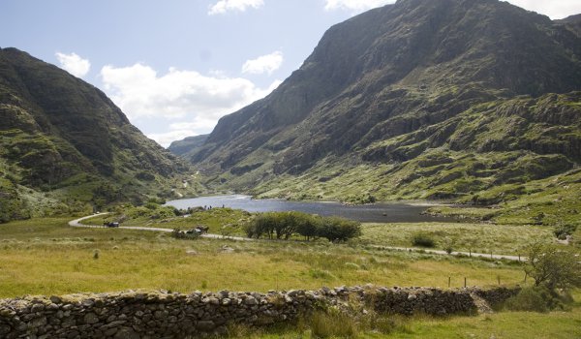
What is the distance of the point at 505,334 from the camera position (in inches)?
778

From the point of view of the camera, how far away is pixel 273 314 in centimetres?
1717

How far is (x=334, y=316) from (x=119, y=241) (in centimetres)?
5863

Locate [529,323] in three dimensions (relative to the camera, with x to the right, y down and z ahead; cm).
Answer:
(1504, 973, 2303)

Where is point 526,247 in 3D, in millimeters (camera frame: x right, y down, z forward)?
(51381, 16986, 79625)

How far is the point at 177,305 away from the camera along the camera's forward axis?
15.6 metres

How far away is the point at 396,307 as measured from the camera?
73.0 ft

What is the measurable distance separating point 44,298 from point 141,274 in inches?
618

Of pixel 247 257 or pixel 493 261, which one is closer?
pixel 247 257

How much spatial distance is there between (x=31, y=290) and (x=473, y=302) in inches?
1175

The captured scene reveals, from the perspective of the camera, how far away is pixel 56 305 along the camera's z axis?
13.7 m

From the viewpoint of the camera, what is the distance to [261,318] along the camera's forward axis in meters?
16.9

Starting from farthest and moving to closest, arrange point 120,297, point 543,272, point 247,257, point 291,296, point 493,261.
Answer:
point 493,261, point 247,257, point 543,272, point 291,296, point 120,297

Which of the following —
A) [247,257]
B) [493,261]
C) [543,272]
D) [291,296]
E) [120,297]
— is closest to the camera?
[120,297]

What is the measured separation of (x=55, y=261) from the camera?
33156 mm

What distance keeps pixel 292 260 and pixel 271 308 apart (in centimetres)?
2690

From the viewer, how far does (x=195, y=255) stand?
139 feet

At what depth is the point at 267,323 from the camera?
1700cm

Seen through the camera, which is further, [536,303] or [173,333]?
[536,303]

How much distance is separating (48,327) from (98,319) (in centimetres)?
162

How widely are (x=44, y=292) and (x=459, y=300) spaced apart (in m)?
27.4

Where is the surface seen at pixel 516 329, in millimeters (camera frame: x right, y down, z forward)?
(13178, 9340, 21297)

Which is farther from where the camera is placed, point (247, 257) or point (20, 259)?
point (247, 257)
